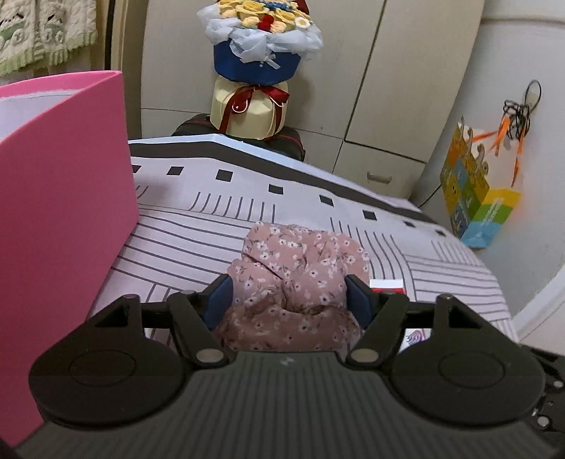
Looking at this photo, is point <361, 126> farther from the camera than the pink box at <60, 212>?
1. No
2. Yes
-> 2
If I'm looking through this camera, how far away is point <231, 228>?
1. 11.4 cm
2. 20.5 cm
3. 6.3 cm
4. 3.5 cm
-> 2
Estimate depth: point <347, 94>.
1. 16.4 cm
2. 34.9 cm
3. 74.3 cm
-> 3
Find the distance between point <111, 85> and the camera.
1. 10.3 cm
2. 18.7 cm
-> 1
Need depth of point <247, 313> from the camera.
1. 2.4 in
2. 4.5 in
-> 2
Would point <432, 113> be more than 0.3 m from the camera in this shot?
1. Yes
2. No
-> 1
